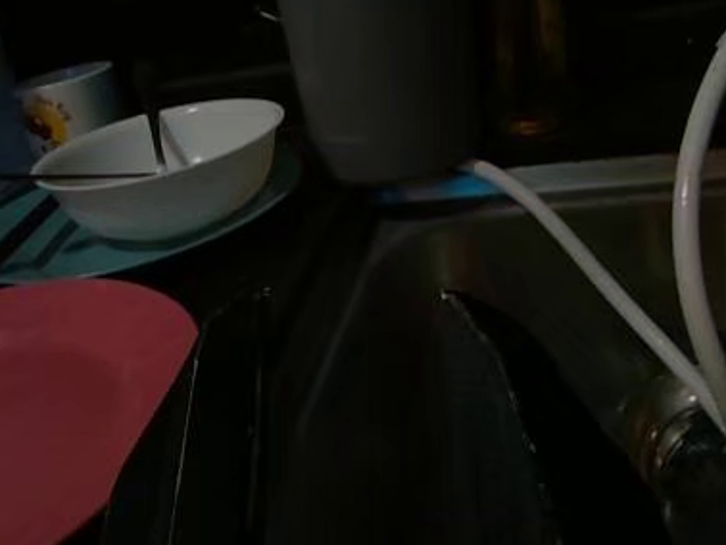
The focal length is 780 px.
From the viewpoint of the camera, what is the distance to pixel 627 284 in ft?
1.671

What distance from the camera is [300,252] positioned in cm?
42.4

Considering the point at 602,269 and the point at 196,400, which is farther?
the point at 602,269

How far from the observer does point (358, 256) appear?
18.27 inches

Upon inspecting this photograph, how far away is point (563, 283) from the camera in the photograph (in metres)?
0.508

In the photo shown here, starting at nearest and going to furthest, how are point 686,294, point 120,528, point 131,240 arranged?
point 120,528 < point 686,294 < point 131,240

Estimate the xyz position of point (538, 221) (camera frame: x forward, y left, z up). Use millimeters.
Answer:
(498, -109, 33)

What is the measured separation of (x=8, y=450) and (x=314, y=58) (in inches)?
11.08

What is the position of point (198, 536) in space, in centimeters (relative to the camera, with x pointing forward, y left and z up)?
(6.7, 1.4, -2.2)

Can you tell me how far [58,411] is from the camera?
313 millimetres

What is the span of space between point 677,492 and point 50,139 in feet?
1.647

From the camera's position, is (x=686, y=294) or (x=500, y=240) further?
(x=500, y=240)

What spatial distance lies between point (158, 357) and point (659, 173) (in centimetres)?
33.0

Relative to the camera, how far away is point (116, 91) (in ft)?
2.011

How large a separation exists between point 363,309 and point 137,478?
37.1cm

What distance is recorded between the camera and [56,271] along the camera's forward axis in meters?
0.438

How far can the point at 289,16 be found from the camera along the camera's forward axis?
1.508 ft

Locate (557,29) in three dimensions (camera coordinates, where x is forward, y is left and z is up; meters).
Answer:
(0.500, -0.125, 0.156)

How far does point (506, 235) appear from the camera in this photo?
501 mm

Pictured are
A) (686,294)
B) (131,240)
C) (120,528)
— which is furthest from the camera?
(131,240)

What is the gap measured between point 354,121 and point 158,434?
412 mm

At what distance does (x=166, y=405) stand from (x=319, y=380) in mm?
295

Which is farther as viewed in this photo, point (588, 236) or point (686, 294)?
point (588, 236)
